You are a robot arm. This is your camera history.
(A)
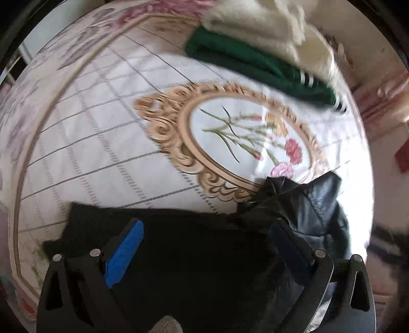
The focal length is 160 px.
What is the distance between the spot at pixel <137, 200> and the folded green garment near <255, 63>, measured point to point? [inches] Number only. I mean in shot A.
12.5
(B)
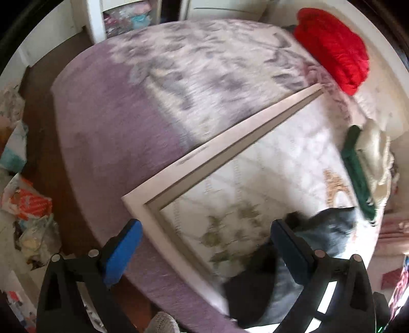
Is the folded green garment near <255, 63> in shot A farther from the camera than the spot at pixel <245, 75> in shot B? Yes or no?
no
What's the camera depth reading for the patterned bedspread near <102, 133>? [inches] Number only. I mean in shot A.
7.5
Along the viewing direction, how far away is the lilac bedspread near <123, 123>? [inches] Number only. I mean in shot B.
10.1
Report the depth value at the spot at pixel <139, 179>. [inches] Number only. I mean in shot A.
7.2
